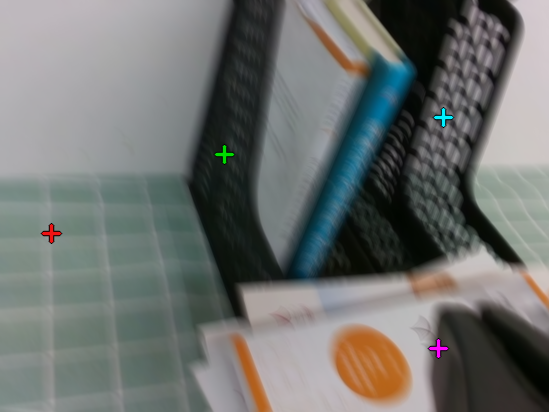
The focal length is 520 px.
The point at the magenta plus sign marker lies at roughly 11 centimetres from the camera.
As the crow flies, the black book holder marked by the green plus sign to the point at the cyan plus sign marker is 24 centimetres.
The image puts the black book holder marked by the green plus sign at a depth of 50 centimetres.
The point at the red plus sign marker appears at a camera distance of 50 centimetres.
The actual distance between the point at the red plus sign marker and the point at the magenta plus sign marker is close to 46 centimetres.
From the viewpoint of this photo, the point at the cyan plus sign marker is 57 centimetres away.
